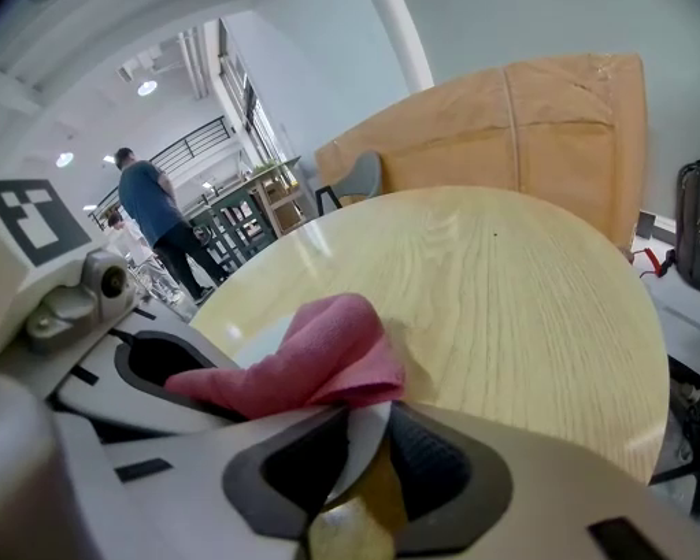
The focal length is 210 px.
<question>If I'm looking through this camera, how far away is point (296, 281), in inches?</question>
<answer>11.1 inches.</answer>
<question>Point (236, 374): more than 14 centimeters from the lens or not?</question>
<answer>No.</answer>
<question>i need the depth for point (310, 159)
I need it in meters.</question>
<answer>2.150 meters.</answer>
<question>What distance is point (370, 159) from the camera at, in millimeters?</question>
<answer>1179 millimeters.</answer>
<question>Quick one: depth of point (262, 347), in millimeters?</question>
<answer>180 millimeters.</answer>
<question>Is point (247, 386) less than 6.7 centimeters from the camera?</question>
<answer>No.</answer>
